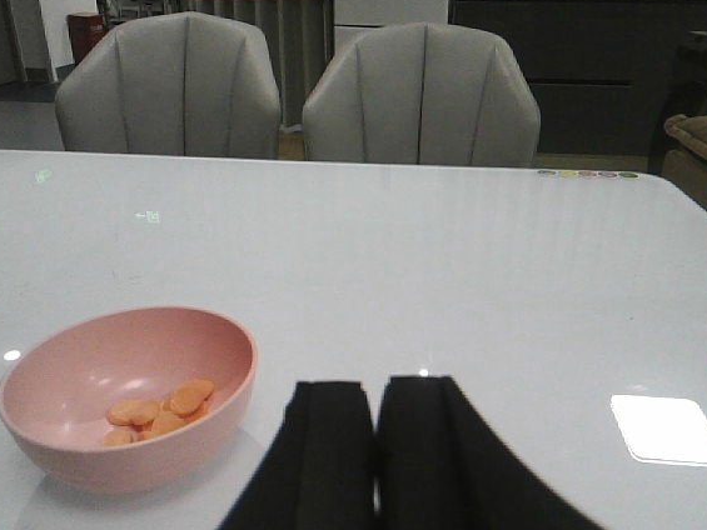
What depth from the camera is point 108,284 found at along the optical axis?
0.557 meters

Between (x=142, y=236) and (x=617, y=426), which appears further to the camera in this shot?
(x=142, y=236)

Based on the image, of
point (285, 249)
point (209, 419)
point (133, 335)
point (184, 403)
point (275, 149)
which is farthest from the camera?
point (275, 149)

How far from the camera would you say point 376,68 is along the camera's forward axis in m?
1.244

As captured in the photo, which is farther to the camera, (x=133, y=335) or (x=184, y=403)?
(x=133, y=335)

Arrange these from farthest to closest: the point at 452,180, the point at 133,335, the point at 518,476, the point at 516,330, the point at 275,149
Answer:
the point at 275,149 → the point at 452,180 → the point at 516,330 → the point at 133,335 → the point at 518,476

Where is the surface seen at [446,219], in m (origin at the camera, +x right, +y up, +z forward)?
(0.106, 0.052, 0.700)

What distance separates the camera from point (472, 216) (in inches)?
27.90

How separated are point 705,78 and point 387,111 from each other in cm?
100.6

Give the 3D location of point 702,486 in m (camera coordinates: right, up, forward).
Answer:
(0.194, -0.123, 0.344)

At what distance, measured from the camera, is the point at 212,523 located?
32.1 centimetres

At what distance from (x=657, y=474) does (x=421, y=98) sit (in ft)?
3.362

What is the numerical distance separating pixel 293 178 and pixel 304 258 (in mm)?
254

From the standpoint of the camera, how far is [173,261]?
60.0 centimetres

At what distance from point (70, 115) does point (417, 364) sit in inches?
42.44

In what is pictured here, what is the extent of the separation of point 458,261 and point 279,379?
0.810 feet

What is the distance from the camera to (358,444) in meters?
0.099

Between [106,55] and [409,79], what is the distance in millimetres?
626

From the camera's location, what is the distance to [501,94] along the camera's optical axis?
1.171 meters

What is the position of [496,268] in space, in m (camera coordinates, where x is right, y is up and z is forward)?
(0.137, -0.003, 0.589)

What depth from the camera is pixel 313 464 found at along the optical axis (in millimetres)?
93

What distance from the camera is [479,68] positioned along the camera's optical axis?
1.205 metres
